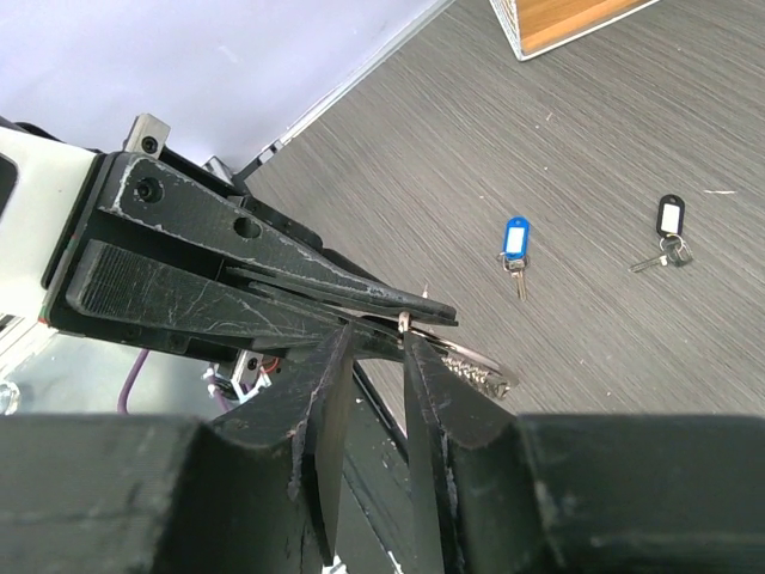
Would the hand remain short of the blue tag following a 15 centimetres forward move along its axis? Answer in JSON.
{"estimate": true}

How far sideways must you move the gripper to be aligned with the blue tag? I need it in cm. Answer in JSON. Use signs: + is right.
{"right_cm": 13.7}

